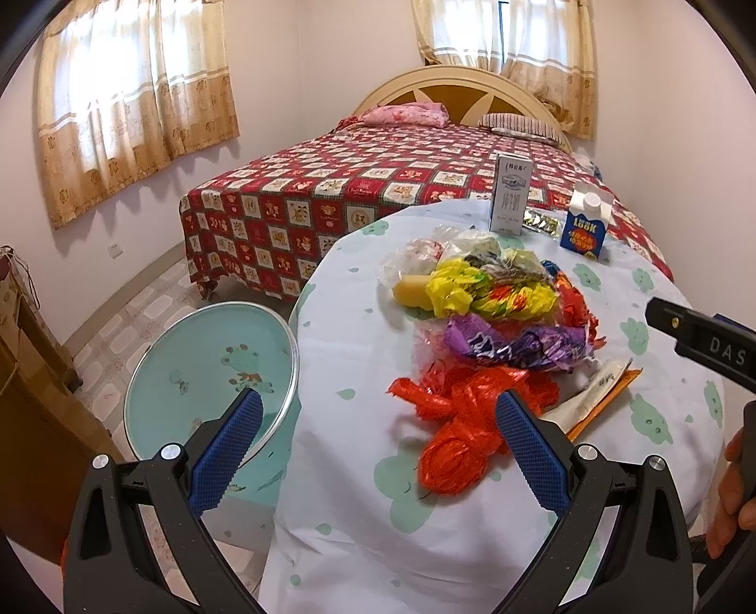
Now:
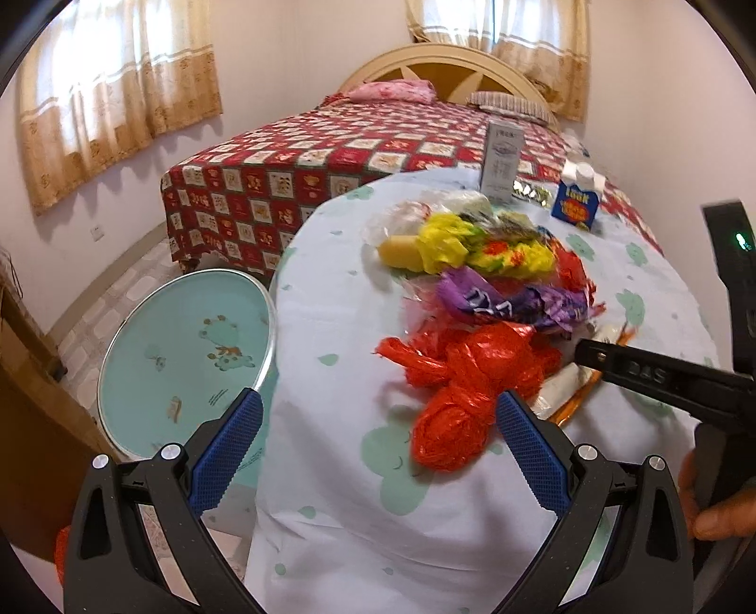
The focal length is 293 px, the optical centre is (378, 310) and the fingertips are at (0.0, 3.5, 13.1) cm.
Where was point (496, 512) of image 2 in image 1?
[491, 533]
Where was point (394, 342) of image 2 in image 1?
[405, 381]
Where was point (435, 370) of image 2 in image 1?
[441, 408]
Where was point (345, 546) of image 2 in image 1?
[357, 560]
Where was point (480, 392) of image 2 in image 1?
[479, 428]
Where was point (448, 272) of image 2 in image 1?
[454, 319]
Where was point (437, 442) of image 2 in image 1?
[441, 470]
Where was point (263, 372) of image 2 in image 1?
[286, 403]
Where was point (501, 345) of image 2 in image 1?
[497, 387]
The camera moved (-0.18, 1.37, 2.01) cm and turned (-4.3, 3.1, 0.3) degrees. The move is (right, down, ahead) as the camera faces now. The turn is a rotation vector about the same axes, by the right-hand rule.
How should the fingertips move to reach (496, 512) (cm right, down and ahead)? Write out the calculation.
In image 1: (491, 533)
Lens distortion: too large to triangulate
Estimated depth ≈ 12.0 cm
Right of the camera ≈ 6.4 cm
Down from the camera ≈ 10.9 cm
Offset = (right, down, depth) − fingertips = (6.4, 10.9, 12.0) − (0.0, 3.5, 13.1) = (6.4, 7.4, -1.1) cm
Between the fingers? no
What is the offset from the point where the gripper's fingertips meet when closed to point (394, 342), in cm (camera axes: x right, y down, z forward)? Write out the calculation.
In image 1: (405, 381)
Lens distortion: too large to triangulate
Estimated depth ≈ 16.6 cm
Right of the camera = (x − centre x) × depth / focal length = (394 − 378) × 16.6 / 293 = 0.9 cm
Down from the camera = (y − centre y) × depth / focal length = (342 − 310) × 16.6 / 293 = 1.8 cm
Offset = (right, down, depth) − fingertips = (0.9, 1.8, 16.6) − (0.0, 3.5, 13.1) = (0.9, -1.7, 3.5) cm
Between the fingers? no
